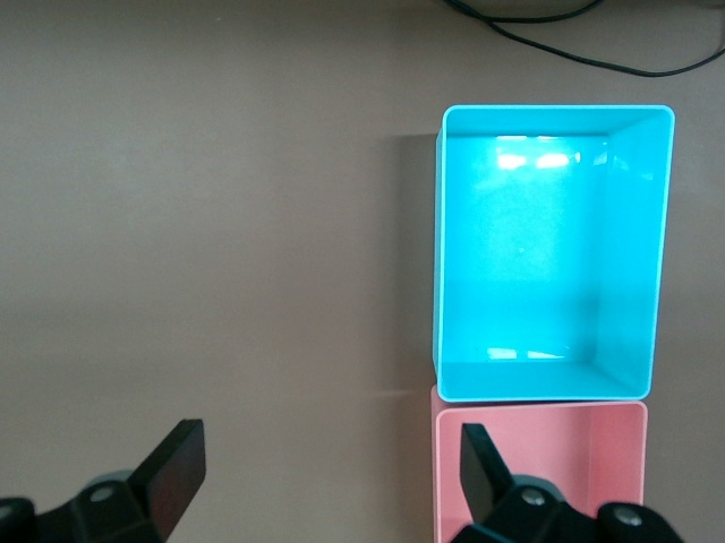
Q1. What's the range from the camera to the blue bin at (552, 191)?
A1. 556mm

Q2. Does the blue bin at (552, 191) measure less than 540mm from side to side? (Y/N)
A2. Y

